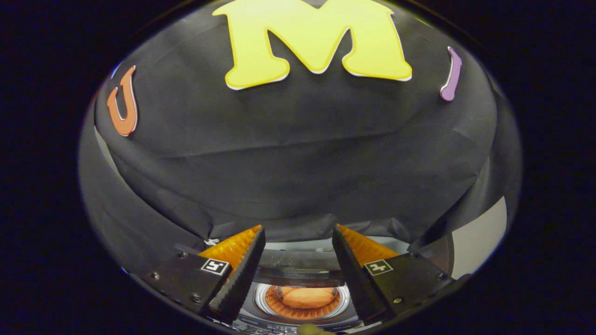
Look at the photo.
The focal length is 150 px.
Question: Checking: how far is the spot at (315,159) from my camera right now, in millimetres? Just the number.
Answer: 402

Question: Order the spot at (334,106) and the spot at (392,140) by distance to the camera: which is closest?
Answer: spot at (334,106)

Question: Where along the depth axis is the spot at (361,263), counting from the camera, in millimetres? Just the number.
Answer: 75

